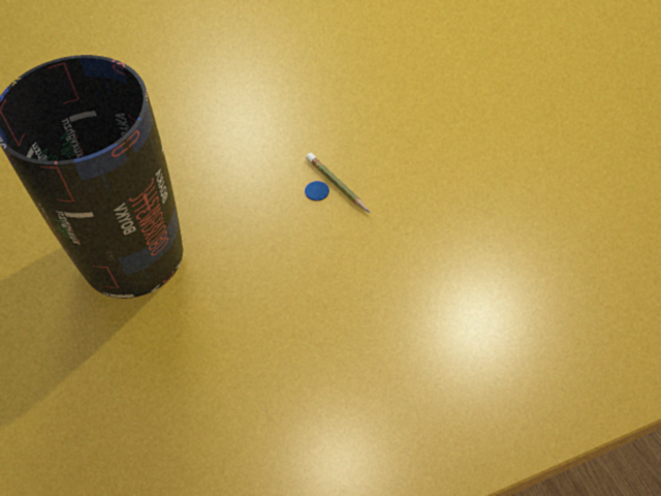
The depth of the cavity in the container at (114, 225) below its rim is 0.194 metres.
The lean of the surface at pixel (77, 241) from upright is 2 degrees.
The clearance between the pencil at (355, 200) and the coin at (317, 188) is 0.005 metres.
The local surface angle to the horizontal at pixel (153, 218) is 88 degrees.
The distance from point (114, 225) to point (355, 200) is 0.250 metres.
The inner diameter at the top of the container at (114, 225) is 0.108 metres.
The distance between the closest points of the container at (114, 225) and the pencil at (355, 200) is 0.153 metres.
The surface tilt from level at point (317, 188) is 0 degrees.
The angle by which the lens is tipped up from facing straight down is 35 degrees.
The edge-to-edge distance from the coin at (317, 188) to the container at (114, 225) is 0.131 metres.
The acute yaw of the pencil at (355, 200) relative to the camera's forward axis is 38 degrees.
